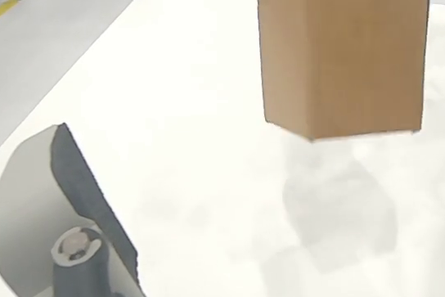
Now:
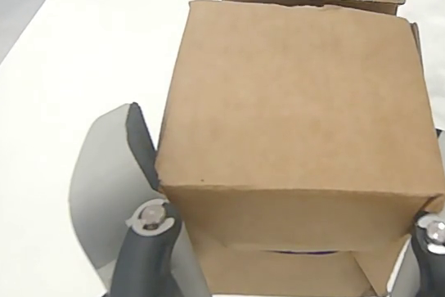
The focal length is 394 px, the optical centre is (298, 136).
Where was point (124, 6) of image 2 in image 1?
[189, 21]
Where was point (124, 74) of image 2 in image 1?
[183, 73]
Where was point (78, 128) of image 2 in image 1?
[142, 109]
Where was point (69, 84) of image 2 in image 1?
[137, 75]
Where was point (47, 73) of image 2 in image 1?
[121, 64]
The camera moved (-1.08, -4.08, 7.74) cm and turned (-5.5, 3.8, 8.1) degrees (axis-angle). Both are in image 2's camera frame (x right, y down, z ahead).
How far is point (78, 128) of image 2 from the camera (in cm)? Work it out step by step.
Match in image 1: (142, 109)
Lens distortion: small
Corrected for the turn = (142, 109) rotated by (5.5, -3.8, -8.1) degrees = (104, 95)
Disparity in y = 95 - 128 = -33 px
Pixels from centre = 95 - 136 = -41 px
Depth = (focal length * move down - pixels from centre * move ahead) / disparity = (394 * (-4.08) - (-41) * 7.74) / (-33) = (-1607.52 - (-317.34)) / (-33) = -1290.18 / (-33) = 39.1 cm
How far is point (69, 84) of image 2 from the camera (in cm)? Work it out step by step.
Match in image 1: (137, 75)
Lens distortion: too large to triangulate
Depth by eye ≈ 43.7 cm
